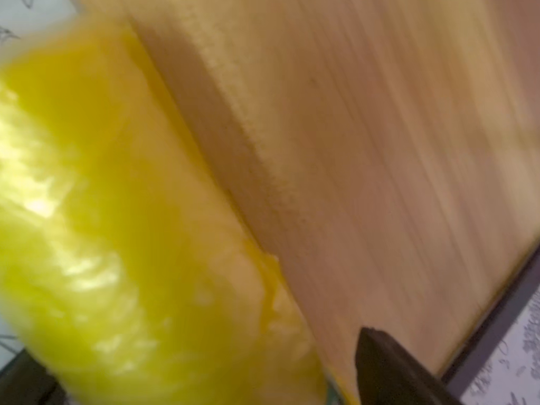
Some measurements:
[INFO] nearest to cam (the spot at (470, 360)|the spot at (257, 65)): The spot at (257, 65)
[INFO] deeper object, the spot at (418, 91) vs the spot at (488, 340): The spot at (488, 340)
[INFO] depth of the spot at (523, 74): 17.3 centimetres
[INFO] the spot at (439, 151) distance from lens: 15.1 centimetres
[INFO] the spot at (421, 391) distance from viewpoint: 8.3 centimetres
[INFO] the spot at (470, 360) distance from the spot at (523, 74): 11.7 centimetres
